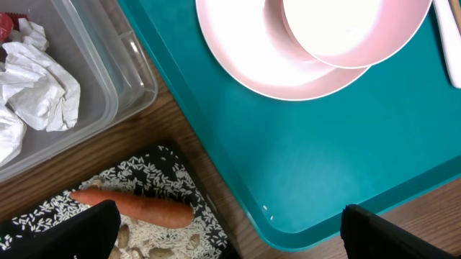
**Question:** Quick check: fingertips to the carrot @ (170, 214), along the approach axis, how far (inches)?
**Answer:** About 4.3 inches.

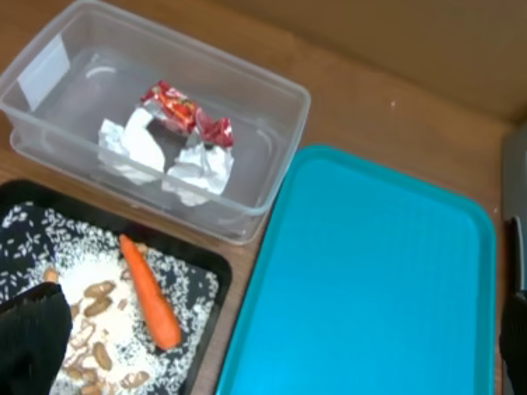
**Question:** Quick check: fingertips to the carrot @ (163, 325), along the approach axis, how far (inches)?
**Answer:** About 10.2 inches.

